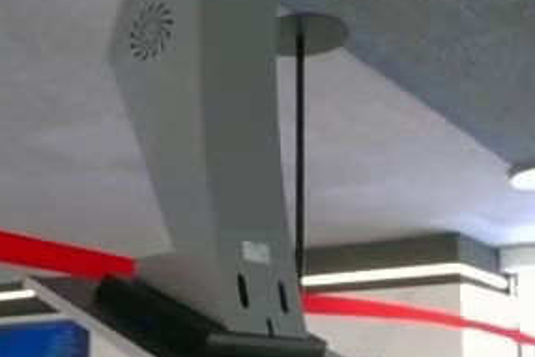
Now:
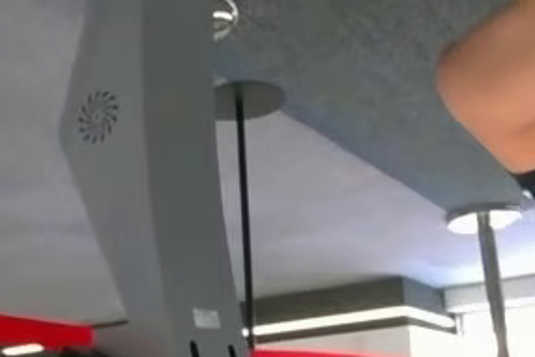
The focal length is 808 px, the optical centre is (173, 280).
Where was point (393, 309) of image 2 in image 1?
[446, 266]
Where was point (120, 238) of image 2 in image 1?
[169, 163]
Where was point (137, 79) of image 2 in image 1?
out of view
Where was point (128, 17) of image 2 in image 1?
out of view
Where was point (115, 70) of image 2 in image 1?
out of view
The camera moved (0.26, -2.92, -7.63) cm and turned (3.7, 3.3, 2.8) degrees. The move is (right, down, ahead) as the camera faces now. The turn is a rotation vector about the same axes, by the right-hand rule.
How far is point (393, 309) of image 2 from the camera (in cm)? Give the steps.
Same point in image 1: (446, 266)
Lens distortion: small
With the camera's turn undone = (446, 266) rotated by (-3.7, -3.3, -2.8) degrees = (395, 306)
Disparity in y = 306 - 309 = -3 px, too small to triangulate
Estimated depth ~ 577.3 cm
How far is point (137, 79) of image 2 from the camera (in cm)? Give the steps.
Same point in image 1: out of view, so can't triangulate
Estimated depth ~ 135.4 cm
